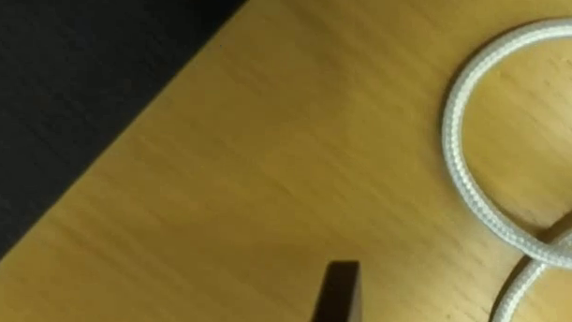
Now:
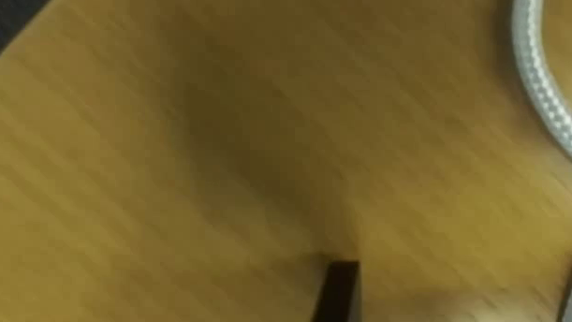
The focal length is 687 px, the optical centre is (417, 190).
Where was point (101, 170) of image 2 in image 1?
[161, 247]
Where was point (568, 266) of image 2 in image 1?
[491, 299]
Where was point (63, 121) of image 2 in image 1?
[133, 214]
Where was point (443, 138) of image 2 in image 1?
[399, 215]
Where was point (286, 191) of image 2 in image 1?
[292, 256]
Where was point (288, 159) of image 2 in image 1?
[293, 234]
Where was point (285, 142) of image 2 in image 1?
[290, 223]
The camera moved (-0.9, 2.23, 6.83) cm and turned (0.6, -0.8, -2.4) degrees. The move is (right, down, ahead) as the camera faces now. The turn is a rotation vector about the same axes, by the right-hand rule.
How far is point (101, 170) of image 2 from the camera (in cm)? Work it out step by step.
Same point in image 1: (161, 247)
Lens distortion: small
Corrected for the turn = (161, 247) rotated by (-0.6, 0.8, 2.4) degrees = (169, 243)
Shift in y = 243 - 170 = 73 px
Pixels from centre = 243 - 190 = 53 px
Depth = (focal length * move down - pixels from centre * move ahead) / shift = (687 * 2.23 - 53 * 6.83) / 73 = (1532.01 - 361.99) / 73 = 1170.02 / 73 = 16.0 cm
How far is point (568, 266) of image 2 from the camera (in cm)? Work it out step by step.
Same point in image 1: (491, 299)
Lens distortion: small
Corrected for the turn = (491, 299) rotated by (-0.6, 0.8, 2.4) degrees = (496, 310)
Shift in x = 496 - 568 = -72 px
Pixels from centre = 496 - 417 = 79 px
Depth = (focal length * move right - pixels from centre * move ahead) / shift = (687 * (-0.9) - 79 * 6.83) / (-72) = (-618.3 - 539.57) / (-72) = -1157.87 / (-72) = 16.1 cm
